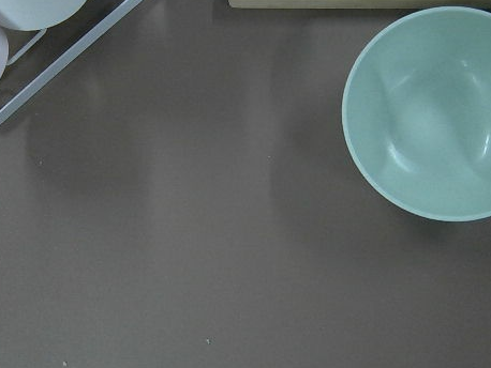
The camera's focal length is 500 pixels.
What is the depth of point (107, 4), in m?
0.391
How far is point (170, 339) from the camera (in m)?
0.371
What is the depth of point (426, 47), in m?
0.344
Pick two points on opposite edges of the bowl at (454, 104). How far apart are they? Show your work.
Real size ≈ 13.6 cm
Edges: (454, 6), (454, 220)
Size in the image = 220 − 6 = 214 px
